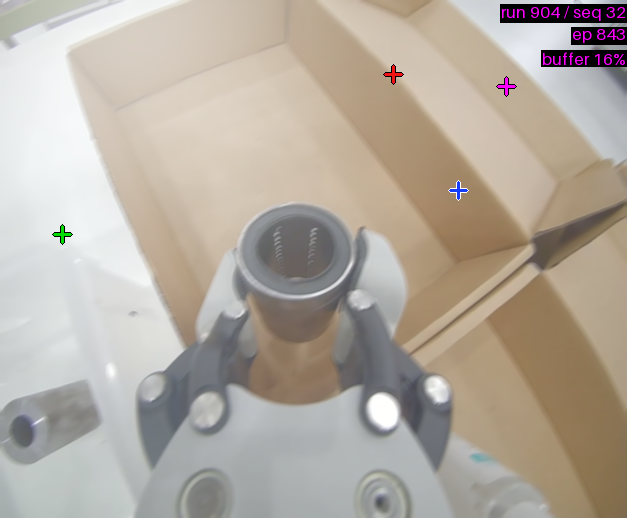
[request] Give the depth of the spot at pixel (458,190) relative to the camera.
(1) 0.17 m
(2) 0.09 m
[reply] (1)
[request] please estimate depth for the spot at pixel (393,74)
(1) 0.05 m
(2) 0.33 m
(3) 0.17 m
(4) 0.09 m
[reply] (3)
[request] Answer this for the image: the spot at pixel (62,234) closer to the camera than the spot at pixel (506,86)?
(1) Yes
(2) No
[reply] (1)
